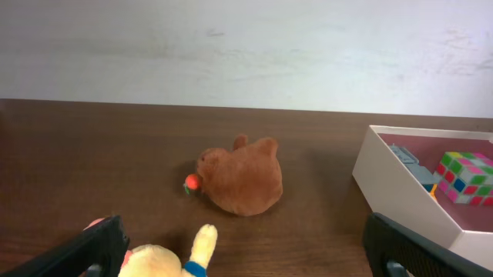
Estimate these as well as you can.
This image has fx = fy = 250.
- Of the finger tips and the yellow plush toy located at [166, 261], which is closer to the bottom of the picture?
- The yellow plush toy located at [166, 261].
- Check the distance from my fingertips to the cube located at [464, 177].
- 15.7 inches.
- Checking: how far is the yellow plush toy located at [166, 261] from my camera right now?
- 8.0 inches.
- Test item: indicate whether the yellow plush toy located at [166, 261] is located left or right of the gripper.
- Left.
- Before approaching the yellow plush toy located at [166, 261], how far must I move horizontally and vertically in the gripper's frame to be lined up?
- Left 2.6 inches, then down 4.2 inches.
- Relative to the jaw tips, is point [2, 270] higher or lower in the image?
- Lower.
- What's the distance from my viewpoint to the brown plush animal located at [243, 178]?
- 11.7 inches.
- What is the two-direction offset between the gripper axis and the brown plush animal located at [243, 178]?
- Left 0.2 inches, then down 4.0 inches.
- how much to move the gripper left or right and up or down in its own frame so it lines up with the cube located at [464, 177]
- Right 12.1 inches, then down 5.1 inches.
